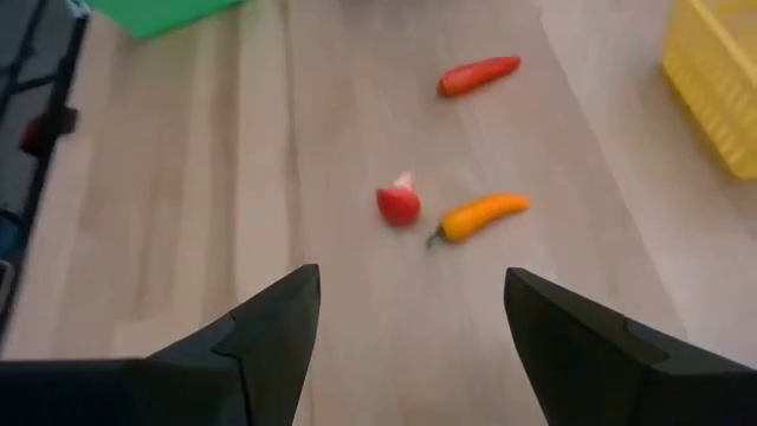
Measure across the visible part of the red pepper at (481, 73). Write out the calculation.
Real size ≈ 5.7 cm
Opposite edges: (437, 87), (520, 62)
Apparent size = √((520 - 437)² + (87 - 62)²) = 87 px
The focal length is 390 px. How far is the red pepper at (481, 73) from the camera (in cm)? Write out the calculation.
Distance from the camera = focal length × real size / apparent size = 390 × 5.7 / 87 = 25.6 cm
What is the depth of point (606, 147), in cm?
22.0
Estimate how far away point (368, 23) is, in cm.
30.7
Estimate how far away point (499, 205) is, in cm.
21.3
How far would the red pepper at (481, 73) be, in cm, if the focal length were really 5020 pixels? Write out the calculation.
Distance from the camera = focal length × real size / apparent size = 5020 × 5.7 / 87 = 328.9 cm
